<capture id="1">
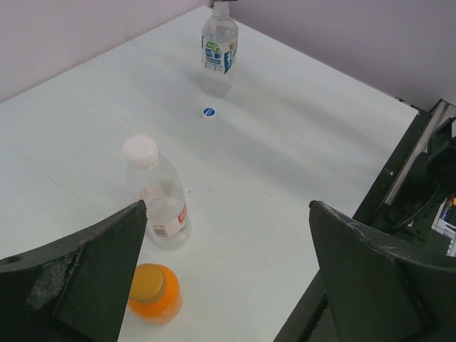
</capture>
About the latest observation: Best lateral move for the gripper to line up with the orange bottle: left.
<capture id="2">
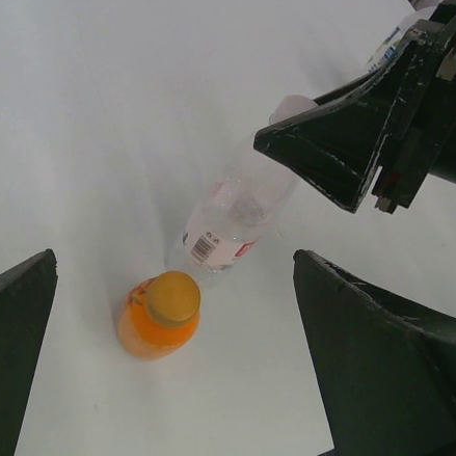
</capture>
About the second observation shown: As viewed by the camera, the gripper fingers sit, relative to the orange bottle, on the right.
